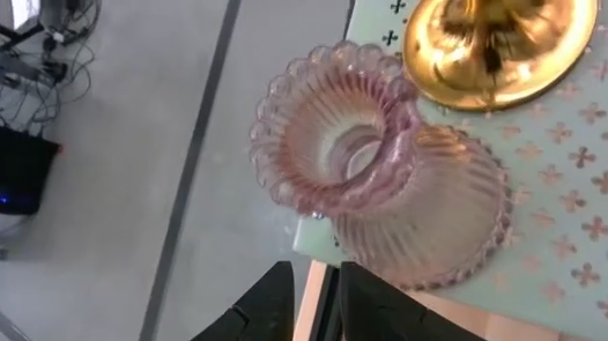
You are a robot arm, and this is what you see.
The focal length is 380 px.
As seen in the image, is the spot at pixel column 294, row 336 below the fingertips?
Yep.
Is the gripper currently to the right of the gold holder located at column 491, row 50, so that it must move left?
Nope.
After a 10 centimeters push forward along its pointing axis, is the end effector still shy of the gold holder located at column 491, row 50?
Nope.
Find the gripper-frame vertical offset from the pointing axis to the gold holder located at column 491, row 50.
Up: 6.5 centimeters.
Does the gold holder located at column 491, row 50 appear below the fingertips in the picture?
Nope.
